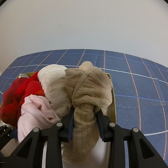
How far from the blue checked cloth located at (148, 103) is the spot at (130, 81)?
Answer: 10.0 centimetres
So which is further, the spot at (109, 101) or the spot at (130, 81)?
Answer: the spot at (130, 81)
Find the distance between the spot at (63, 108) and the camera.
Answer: 11.8 centimetres
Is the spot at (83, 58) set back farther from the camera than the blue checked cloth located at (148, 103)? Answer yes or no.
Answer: yes
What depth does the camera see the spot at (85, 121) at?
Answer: 9.4 centimetres
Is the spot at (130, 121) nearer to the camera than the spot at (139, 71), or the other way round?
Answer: the spot at (130, 121)
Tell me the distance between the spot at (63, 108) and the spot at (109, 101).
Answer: 7.1 centimetres
